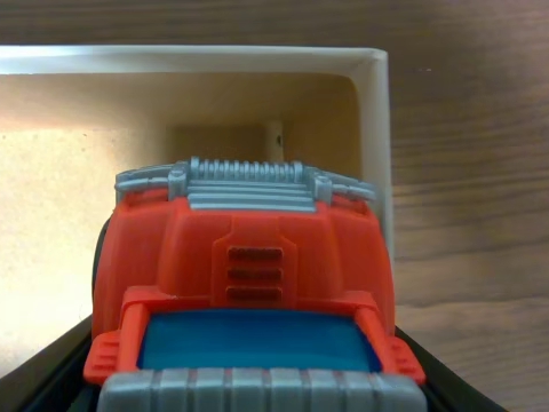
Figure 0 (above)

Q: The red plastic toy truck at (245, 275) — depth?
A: Roughly 72 millimeters.
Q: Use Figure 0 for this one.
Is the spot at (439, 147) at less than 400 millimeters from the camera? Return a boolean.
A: True
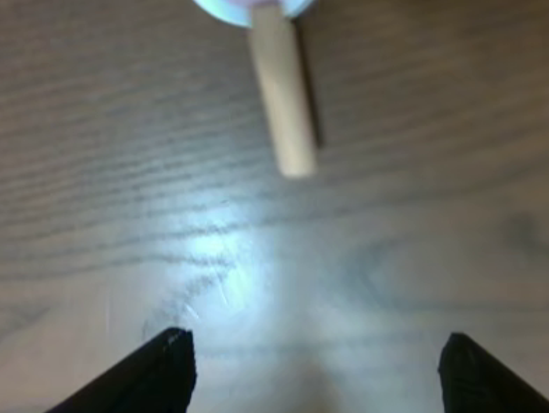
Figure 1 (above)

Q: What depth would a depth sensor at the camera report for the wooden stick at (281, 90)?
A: Roughly 155 millimeters.
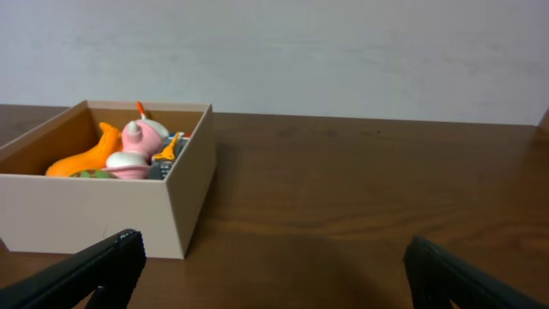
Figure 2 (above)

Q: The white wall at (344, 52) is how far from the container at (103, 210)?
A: Roughly 482 millimeters.
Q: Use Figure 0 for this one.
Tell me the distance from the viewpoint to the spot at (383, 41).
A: Roughly 198 millimeters.
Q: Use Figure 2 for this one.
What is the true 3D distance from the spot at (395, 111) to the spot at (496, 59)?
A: Roughly 201 millimeters.
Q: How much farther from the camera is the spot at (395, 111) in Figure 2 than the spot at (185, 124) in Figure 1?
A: 422 millimeters.
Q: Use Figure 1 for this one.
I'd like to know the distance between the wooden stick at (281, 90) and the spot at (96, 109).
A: Roughly 71 millimeters.
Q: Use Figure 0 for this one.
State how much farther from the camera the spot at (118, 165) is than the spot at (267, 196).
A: Roughly 94 millimeters.
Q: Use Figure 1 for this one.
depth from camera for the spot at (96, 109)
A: Roughly 174 millimeters.
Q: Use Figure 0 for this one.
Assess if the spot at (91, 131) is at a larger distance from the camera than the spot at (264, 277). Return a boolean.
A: True
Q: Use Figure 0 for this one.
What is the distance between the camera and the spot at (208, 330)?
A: Roughly 68 millimeters.
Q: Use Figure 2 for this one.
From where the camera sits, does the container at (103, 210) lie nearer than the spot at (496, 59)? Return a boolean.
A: True
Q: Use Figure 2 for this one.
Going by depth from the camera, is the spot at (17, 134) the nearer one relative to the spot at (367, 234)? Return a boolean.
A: False
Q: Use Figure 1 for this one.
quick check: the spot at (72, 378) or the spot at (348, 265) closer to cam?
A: The spot at (348, 265).
